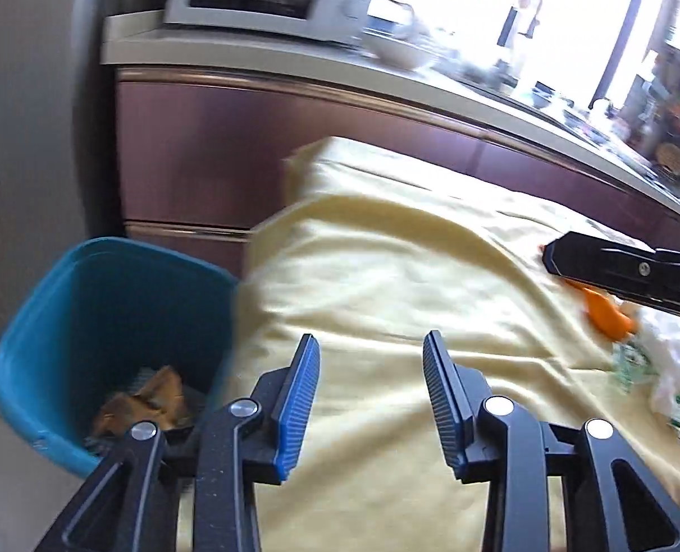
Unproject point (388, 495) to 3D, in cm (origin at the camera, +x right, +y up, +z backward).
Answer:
(2.0, -10.0, -13.3)

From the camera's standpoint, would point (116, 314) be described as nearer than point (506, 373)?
No

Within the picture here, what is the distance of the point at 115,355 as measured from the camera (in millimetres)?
322

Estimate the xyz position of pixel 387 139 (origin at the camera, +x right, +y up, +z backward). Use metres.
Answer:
(0.085, 0.253, -0.606)

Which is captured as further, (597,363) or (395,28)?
(395,28)

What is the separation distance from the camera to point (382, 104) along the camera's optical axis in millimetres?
555

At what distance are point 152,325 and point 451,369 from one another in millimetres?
315

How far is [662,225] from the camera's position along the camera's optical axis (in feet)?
3.312

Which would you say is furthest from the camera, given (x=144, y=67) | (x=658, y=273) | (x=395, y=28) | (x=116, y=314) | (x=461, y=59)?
(x=461, y=59)

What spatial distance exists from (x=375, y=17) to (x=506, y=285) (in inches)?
38.34

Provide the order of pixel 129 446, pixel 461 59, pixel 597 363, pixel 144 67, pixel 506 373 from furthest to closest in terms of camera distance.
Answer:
pixel 461 59 → pixel 144 67 → pixel 597 363 → pixel 506 373 → pixel 129 446

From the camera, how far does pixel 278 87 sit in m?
0.505

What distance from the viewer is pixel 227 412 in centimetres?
7.8

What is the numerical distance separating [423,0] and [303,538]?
4.469ft

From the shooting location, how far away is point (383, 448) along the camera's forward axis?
0.487 feet

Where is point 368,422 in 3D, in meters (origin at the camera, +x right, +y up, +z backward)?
(0.013, -0.071, -0.157)

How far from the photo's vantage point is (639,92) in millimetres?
1062

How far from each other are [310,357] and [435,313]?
0.139m

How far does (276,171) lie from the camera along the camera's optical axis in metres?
0.616

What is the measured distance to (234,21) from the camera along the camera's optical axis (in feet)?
1.806

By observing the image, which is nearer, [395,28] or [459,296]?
[459,296]

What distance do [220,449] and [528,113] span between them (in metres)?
1.383

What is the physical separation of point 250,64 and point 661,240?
175.9 cm
